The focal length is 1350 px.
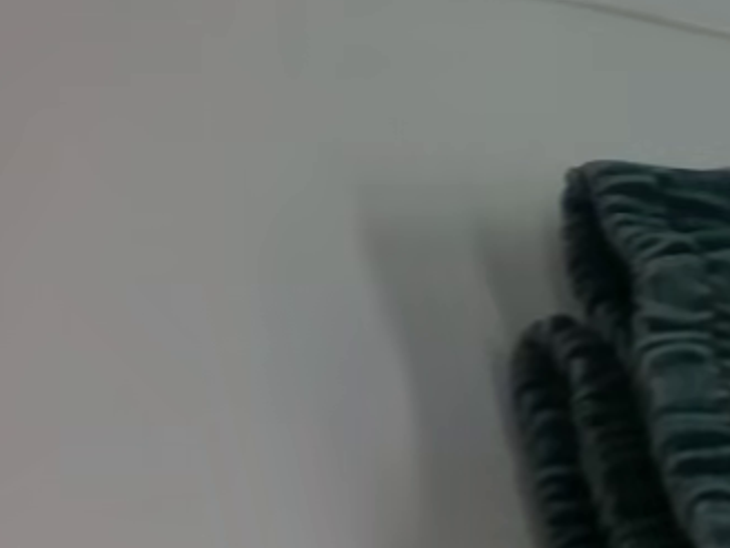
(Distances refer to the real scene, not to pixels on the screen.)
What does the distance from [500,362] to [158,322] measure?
0.077 m

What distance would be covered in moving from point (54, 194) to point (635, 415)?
0.132m

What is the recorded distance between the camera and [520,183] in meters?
0.351

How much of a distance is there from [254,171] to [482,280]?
6.0 centimetres

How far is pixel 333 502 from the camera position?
26.6cm

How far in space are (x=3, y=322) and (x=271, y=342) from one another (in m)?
0.054

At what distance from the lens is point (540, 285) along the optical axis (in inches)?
12.90

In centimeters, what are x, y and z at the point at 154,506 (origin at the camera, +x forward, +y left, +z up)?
(25.3, 3.8, -4.3)

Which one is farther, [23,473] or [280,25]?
[280,25]

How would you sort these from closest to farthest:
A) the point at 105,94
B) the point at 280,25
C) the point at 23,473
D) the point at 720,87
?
1. the point at 23,473
2. the point at 105,94
3. the point at 280,25
4. the point at 720,87

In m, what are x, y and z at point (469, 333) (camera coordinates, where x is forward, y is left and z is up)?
(0.309, -0.024, -0.014)

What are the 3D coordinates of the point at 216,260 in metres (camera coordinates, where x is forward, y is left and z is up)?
(0.298, 0.032, 0.003)

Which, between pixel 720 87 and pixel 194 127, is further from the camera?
pixel 720 87

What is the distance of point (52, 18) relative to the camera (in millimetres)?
336

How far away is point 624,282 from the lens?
0.297 m

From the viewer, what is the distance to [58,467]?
0.827 feet

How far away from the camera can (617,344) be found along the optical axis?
29.3 centimetres

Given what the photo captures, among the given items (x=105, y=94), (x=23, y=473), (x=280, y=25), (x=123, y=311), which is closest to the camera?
(x=23, y=473)

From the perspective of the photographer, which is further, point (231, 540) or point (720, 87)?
point (720, 87)

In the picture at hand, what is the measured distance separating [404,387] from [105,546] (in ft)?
0.248

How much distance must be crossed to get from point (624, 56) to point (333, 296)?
157 mm

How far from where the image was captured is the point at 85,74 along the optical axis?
1.068 ft

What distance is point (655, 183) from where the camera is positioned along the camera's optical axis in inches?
12.15
